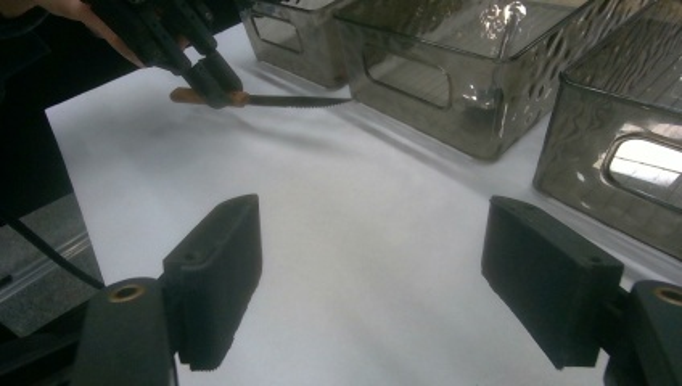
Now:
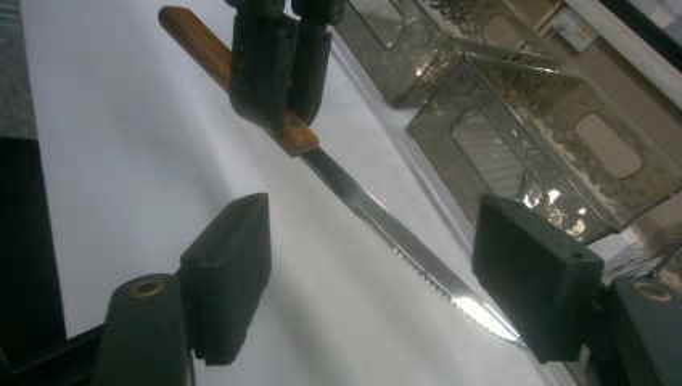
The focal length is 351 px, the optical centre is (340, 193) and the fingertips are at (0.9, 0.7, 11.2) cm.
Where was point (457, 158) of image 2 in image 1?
[391, 94]
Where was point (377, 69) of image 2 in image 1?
[310, 71]
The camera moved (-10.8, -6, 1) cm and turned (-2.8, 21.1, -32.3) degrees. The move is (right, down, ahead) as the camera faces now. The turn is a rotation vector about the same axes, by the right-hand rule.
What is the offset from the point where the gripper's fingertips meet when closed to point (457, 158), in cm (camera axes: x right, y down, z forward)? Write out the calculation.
In image 1: (391, 94)
Lens distortion: small
Corrected for the turn = (391, 94) rotated by (2.8, -21.1, 32.3) degrees = (317, 85)
Shift in x = 317 − 457 = -140 px
Pixels from centre = 317 − 340 = -23 px
Depth = (focal length × move right − pixels from centre × move ahead) ÷ shift = (351 × (-10.8) − (-23) × 1) ÷ (-140) = (-3790.8 − (-23)) ÷ (-140) = -3767.8 ÷ (-140) = 26.9 cm
Right of the camera = (x − centre x) × depth ÷ focal length = (457 − 340) × 26.9 ÷ 351 = 9.0 cm
Down from the camera = (y − centre y) × depth ÷ focal length = (158 − 193) × 26.9 ÷ 351 = -2.7 cm
Offset = (right, down, depth) − fingertips = (9.0, -2.7, 26.9) − (0.9, 0.7, 11.2) = (8.1, -3.4, 15.7) cm
Between the fingers? no
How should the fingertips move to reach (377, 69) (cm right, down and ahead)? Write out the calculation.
In image 1: (310, 71)
Lens distortion: small
Corrected for the turn = (310, 71) rotated by (2.8, -21.1, 32.3) degrees = (260, 9)
Shift in x = 260 − 377 = -117 px
Pixels from centre = 260 − 340 = -80 px
Depth = (focal length × move right − pixels from centre × move ahead) ÷ shift = (351 × (-10.8) − (-80) × 1) ÷ (-117) = (-3790.8 − (-80)) ÷ (-117) = -3710.8 ÷ (-117) = 31.7 cm
Right of the camera = (x − centre x) × depth ÷ focal length = (377 − 340) × 31.7 ÷ 351 = 3.3 cm
Down from the camera = (y − centre y) × depth ÷ focal length = (69 − 193) × 31.7 ÷ 351 = -11.2 cm
Offset = (right, down, depth) − fingertips = (3.3, -11.2, 31.7) − (0.9, 0.7, 11.2) = (2.4, -11.9, 20.5) cm
Between the fingers? no
